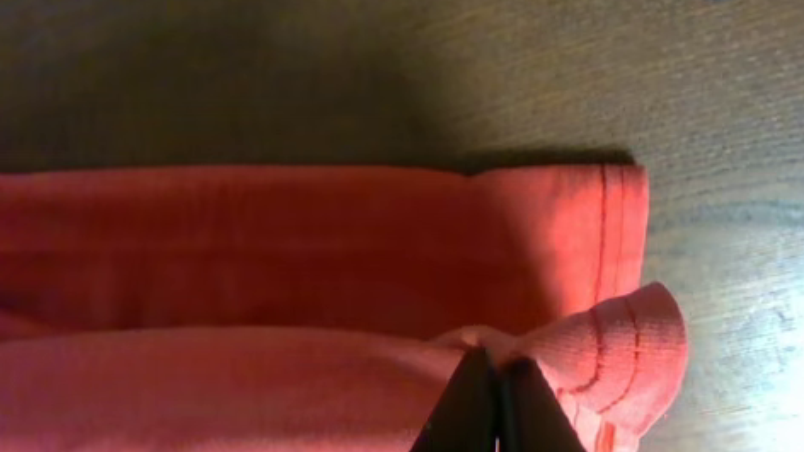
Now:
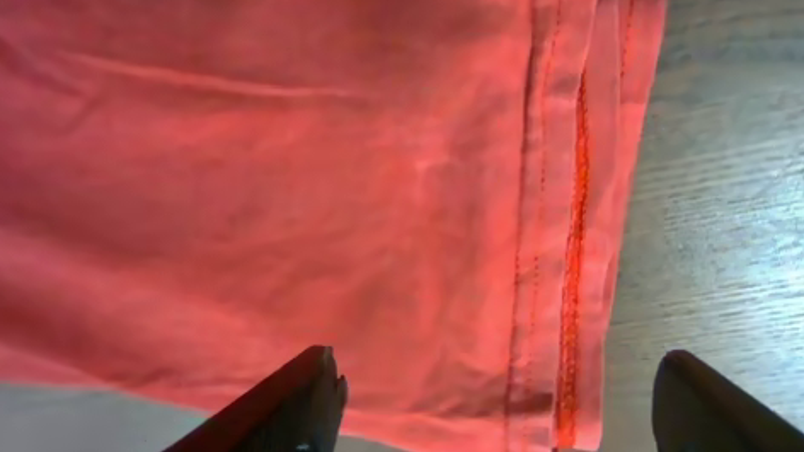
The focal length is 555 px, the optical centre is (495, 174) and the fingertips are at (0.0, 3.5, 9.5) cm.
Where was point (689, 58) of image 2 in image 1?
[670, 223]
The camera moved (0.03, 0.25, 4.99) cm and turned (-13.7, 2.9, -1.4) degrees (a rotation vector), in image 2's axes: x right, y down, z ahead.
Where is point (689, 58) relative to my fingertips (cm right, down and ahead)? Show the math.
In image 1: (670, 223)
Lens distortion: small
Without the rotation = (670, 223) rotated by (13.7, -2.9, 1.4) degrees = (641, 94)
Shift in x = 641 - 689 = -48 px
Pixels from centre = 641 - 495 = 146 px
Depth = (focal length * move right - pixels from centre * move ahead) / shift = (555 * 0.03 - 146 * 4.99) / (-48) = (16.65 - 728.54) / (-48) = -711.89 / (-48) = 14.8 cm
Right of the camera = (x - centre x) * depth / focal length = (689 - 495) * 14.8 / 555 = 5.2 cm
Down from the camera = (y - centre y) * depth / focal length = (58 - 174) * 14.8 / 555 = -3.1 cm
From the fingertips = (right, down, depth) - fingertips = (5.2, -3.1, 14.8) - (0.0, 3.5, 9.5) = (5.2, -6.6, 5.3) cm
Would closing now pinch that exact spot? no
